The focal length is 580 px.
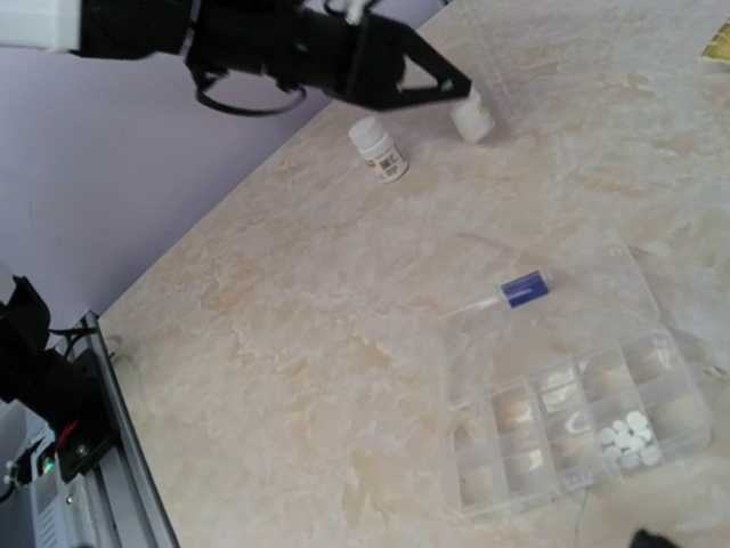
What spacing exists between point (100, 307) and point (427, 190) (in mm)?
500

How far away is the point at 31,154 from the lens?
2.139ft

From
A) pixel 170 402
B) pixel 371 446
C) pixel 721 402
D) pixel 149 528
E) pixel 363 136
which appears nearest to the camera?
pixel 721 402

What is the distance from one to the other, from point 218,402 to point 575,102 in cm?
38.9

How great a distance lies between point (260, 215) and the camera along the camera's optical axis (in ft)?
2.141

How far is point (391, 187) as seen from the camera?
21.09 inches

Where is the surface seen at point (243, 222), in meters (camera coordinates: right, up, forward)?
(-0.135, 0.061, 0.668)

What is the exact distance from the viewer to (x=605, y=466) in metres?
0.251

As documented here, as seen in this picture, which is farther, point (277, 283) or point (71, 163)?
point (71, 163)

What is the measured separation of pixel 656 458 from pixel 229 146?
674 mm

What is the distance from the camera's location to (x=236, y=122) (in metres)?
0.775

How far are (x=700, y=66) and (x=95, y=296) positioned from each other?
0.739 m

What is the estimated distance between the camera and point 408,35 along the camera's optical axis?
0.400 m

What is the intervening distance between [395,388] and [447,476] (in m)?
0.077

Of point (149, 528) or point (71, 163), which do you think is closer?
point (149, 528)

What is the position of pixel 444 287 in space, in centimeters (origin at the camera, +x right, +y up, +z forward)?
(5.9, -0.9, 40.0)

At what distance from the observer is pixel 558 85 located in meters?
0.506

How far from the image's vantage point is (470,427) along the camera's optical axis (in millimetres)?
309

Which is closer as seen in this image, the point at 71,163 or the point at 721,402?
the point at 721,402

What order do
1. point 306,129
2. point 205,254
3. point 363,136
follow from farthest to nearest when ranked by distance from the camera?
point 306,129 → point 205,254 → point 363,136

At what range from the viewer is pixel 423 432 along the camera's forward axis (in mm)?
324

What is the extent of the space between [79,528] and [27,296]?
0.720ft

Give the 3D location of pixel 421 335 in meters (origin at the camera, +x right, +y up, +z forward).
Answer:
(0.041, -0.040, 0.379)
